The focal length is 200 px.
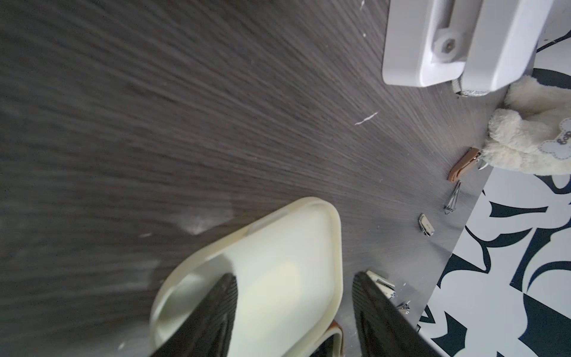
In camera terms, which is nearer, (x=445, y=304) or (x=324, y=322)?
(x=324, y=322)

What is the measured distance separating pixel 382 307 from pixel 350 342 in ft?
0.82

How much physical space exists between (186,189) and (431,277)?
24.73 inches

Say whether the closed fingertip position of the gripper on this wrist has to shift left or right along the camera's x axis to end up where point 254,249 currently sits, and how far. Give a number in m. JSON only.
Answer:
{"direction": "left", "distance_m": 0.018}

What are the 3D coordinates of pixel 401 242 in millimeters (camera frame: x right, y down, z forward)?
(144, 85, 257)

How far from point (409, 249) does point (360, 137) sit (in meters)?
0.24

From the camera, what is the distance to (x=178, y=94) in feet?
0.21

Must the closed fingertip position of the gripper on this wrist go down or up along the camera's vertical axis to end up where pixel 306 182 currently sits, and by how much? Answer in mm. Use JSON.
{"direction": "up", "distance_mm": 45}

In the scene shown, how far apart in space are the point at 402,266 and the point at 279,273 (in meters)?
0.26

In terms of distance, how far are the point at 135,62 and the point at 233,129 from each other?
33 mm

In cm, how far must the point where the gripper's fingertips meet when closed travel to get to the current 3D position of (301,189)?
4.5

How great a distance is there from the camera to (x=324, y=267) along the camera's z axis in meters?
0.14

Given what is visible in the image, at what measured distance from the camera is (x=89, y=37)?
0.05 meters

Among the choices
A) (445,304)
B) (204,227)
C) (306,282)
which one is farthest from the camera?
(445,304)

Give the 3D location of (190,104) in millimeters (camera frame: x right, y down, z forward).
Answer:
(-33, -21, 66)

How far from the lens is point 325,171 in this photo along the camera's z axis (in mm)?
119

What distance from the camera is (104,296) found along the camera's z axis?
0.07 meters

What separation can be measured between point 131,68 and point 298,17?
6.1 cm

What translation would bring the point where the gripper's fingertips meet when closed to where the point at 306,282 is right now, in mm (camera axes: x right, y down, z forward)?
(10, 18, 37)

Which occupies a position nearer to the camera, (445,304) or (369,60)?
(369,60)

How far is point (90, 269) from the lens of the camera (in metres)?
0.06

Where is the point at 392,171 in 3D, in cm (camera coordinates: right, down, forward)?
(8.9, -0.1, 17.4)

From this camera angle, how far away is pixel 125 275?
0.07m

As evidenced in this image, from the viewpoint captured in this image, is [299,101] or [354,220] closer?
[299,101]

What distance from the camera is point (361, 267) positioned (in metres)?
0.20

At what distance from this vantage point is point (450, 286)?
0.62 m

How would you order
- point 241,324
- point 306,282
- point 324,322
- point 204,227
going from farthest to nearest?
point 324,322 → point 306,282 → point 241,324 → point 204,227
